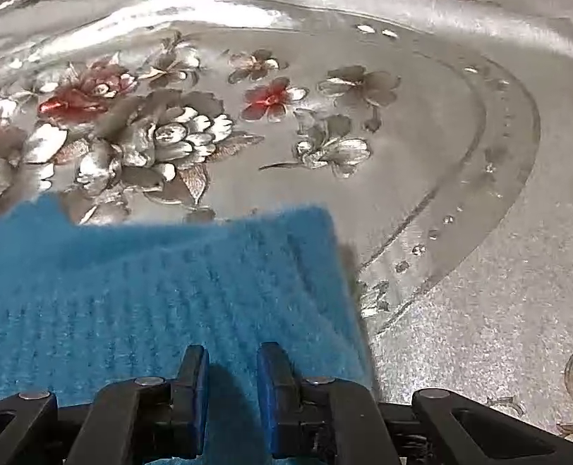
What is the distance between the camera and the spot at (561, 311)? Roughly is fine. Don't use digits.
Seven inches
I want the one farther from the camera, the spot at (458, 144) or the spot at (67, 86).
The spot at (67, 86)
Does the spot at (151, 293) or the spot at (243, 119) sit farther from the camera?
The spot at (243, 119)
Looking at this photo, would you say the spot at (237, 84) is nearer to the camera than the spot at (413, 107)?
No
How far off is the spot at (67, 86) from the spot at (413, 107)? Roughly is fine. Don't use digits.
Ten inches
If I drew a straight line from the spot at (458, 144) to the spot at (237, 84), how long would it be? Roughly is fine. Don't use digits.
Six inches
